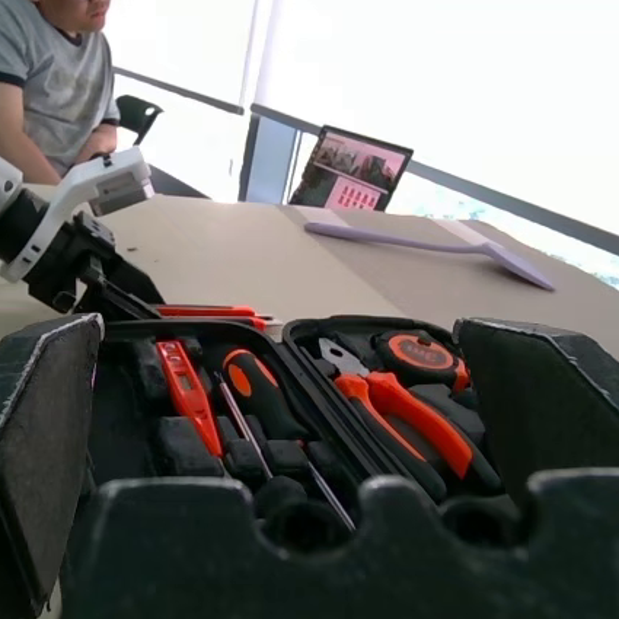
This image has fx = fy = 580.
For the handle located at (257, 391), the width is 2cm.
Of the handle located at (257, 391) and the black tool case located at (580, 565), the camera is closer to the black tool case.
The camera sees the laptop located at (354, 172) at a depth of 118cm.
